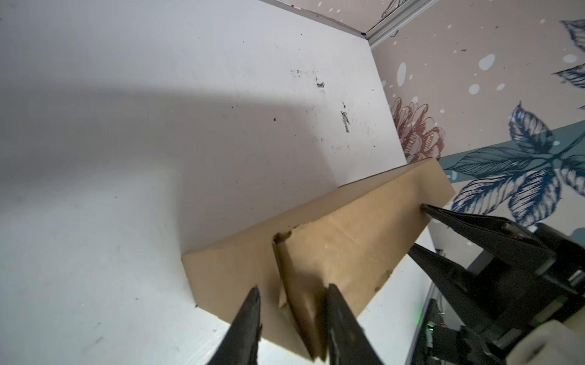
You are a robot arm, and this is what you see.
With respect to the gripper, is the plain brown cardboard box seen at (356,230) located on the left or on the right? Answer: right
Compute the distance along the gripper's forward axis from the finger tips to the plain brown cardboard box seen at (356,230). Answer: The plain brown cardboard box seen at (356,230) is 3.4 centimetres ahead.
